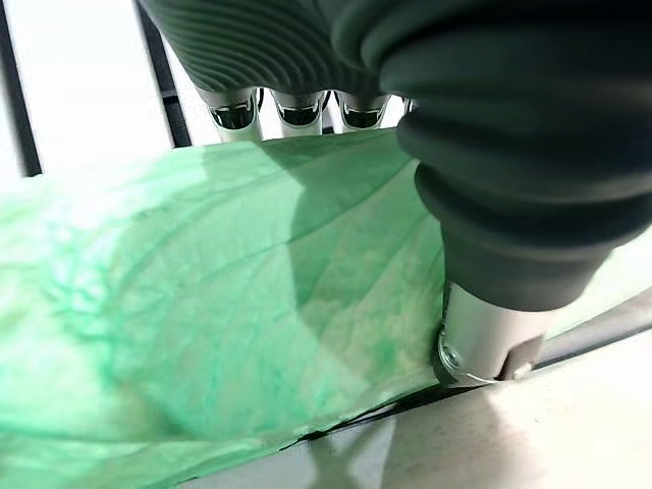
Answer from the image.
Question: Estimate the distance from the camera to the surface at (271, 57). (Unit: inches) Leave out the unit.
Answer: 2.8

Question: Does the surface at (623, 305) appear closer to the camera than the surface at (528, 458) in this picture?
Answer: No.

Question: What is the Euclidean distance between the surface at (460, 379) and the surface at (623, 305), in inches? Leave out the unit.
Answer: 2.7

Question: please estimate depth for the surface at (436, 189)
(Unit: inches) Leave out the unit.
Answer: 2.5

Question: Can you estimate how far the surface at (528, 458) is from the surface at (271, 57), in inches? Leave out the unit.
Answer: 4.3

